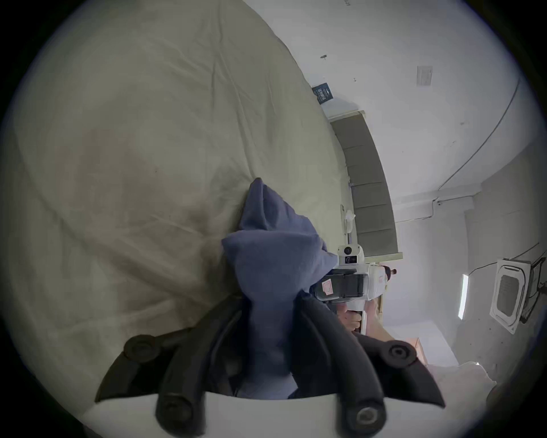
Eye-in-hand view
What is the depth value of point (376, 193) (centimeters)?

92.5 centimeters

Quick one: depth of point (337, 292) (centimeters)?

19.4 centimeters

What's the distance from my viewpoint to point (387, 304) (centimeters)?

325.6 centimeters

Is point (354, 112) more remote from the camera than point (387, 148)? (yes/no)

No

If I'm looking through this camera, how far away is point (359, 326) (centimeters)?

24.3 centimeters

